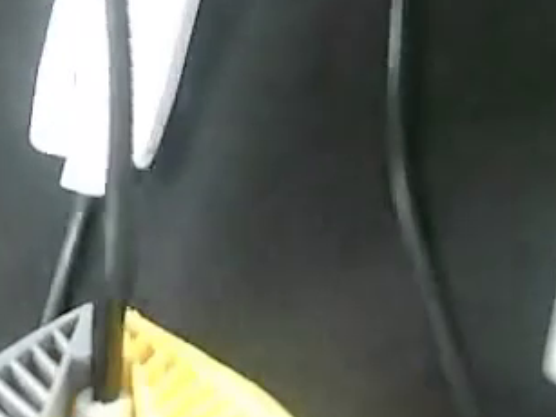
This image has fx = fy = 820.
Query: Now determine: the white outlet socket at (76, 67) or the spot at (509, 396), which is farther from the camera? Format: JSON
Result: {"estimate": "spot at (509, 396)"}
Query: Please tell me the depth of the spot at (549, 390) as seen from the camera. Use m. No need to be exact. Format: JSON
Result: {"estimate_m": 0.22}
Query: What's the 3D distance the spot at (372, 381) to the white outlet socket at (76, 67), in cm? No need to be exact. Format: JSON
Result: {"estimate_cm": 11}
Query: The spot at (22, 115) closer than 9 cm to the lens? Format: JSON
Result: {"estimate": false}
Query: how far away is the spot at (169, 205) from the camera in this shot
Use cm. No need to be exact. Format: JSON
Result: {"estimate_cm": 21}
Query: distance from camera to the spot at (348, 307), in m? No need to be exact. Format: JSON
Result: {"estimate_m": 0.21}
